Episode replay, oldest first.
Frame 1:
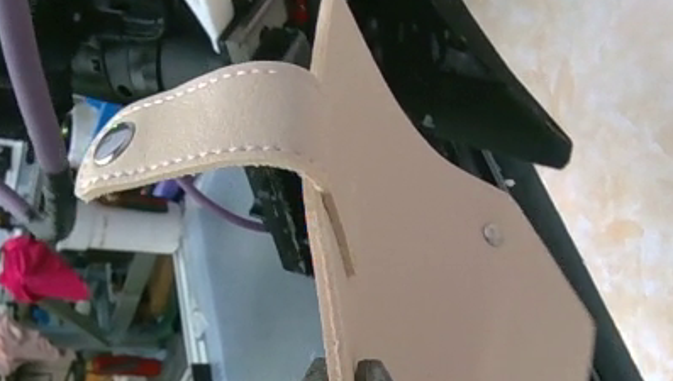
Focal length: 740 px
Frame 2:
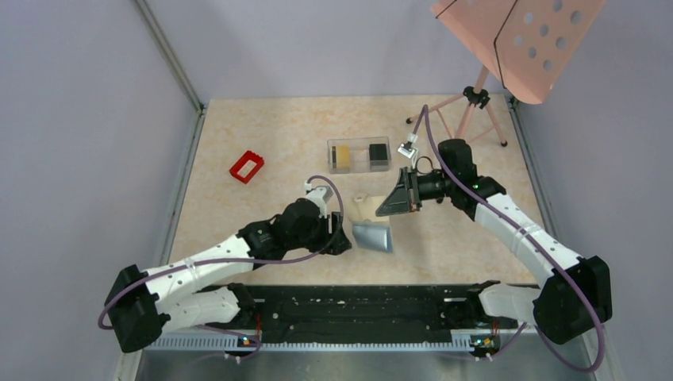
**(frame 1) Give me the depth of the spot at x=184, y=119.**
140 mm

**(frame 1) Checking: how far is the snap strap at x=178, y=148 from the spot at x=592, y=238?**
305 mm

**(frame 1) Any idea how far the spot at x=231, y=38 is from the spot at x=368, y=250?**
89 mm

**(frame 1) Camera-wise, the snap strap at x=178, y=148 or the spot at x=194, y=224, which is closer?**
the snap strap at x=178, y=148

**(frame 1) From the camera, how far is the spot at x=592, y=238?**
390 mm

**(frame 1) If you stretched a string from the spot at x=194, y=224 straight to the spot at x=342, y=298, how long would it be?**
902 mm

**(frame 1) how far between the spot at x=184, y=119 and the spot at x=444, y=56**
148 mm

